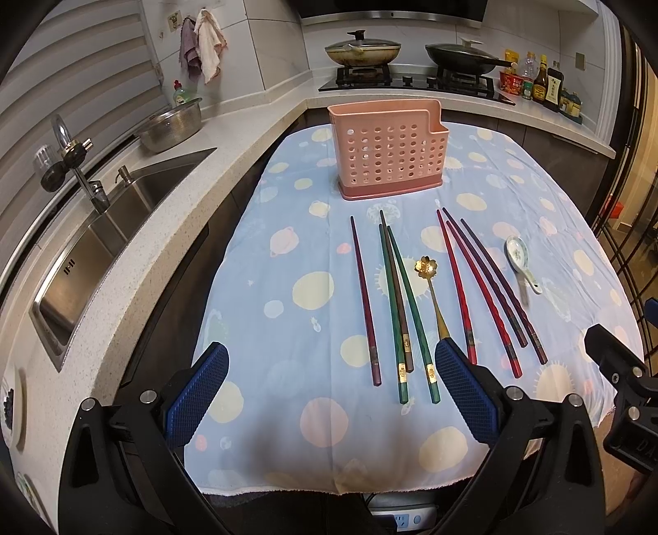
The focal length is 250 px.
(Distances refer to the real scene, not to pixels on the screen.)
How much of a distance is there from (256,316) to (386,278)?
0.16 m

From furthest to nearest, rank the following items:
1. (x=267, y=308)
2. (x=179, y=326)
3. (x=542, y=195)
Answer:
(x=542, y=195) > (x=179, y=326) > (x=267, y=308)

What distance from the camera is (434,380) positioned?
0.21m

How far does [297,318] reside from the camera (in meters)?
0.28

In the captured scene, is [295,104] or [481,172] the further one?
[295,104]

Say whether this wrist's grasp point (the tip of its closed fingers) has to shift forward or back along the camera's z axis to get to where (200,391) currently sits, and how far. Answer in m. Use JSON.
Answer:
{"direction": "back", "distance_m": 0.052}

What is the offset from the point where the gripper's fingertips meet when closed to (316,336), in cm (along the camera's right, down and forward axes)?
(-1.4, 3.8, 12.9)

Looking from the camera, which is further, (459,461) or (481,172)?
(481,172)

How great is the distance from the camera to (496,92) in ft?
2.29

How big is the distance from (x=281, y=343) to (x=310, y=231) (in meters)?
0.17

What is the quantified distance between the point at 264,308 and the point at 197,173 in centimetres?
33.7

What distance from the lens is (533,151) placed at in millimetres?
637

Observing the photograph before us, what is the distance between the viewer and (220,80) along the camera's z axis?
0.69 meters

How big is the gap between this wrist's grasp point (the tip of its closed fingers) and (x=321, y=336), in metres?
0.13

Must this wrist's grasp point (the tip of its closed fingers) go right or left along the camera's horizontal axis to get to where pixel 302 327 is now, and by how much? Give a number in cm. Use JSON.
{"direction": "left", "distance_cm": 3.0}

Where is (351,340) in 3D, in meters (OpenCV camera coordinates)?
(0.022, 0.076, 0.252)

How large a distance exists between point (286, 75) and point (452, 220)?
96.3 centimetres

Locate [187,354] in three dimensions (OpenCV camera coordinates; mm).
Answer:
(-231, 142, 345)

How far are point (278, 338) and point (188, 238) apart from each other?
217mm

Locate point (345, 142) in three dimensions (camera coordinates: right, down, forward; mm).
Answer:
(22, -174, 323)

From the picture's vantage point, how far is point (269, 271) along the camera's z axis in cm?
32.5

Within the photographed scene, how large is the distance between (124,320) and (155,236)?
0.14 m

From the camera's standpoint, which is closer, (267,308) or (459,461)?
(459,461)

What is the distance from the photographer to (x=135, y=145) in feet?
2.14

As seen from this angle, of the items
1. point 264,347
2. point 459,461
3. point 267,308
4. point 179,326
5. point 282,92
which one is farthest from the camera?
point 282,92

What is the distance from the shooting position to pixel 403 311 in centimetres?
26.0

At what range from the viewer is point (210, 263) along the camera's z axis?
1.325 ft
